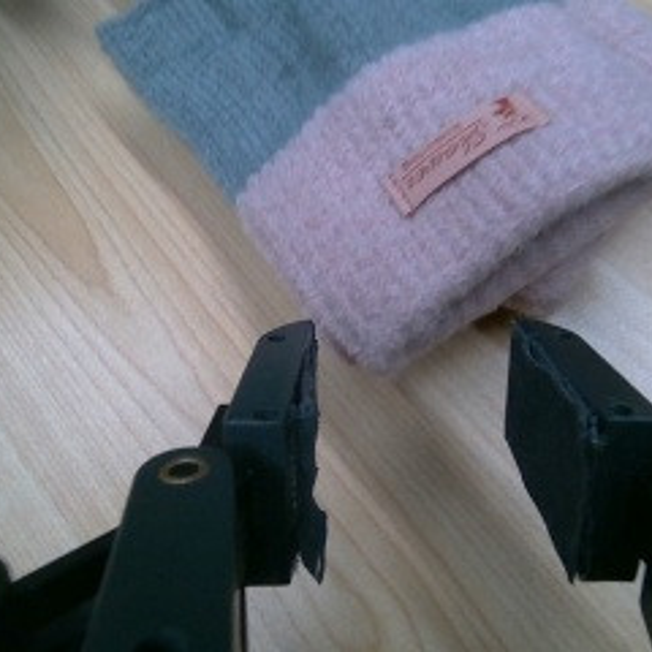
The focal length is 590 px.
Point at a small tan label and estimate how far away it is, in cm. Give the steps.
Position in the image: (509, 115)
Edge pixels: (391, 196), (530, 102)
Size in the image = sqrt((530 - 391)^2 + (196 - 102)^2) = 168 px
Physical size ≈ 3.2 cm
Depth = focal length * physical size / size in the image = 590 * 3.2 / 168 = 11.2 cm
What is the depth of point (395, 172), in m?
0.12
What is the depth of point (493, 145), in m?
0.11
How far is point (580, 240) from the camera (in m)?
0.12
